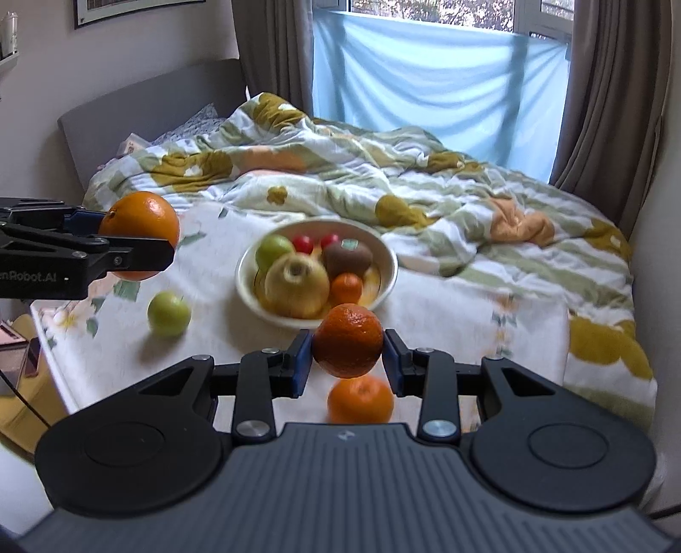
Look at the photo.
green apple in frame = Yep.
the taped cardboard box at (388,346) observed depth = Taped cardboard box not visible.
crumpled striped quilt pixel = (383,179)
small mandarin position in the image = (348,340)
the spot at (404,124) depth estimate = 146.0cm.
